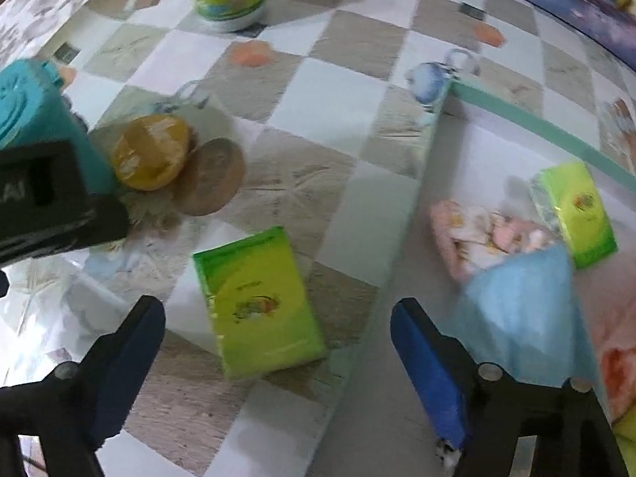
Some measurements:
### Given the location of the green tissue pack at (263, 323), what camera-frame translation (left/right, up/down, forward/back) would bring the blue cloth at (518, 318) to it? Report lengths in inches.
left: 3.9 in, down: 0.3 in, forward: 1.6 in

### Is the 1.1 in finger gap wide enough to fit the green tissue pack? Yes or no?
no

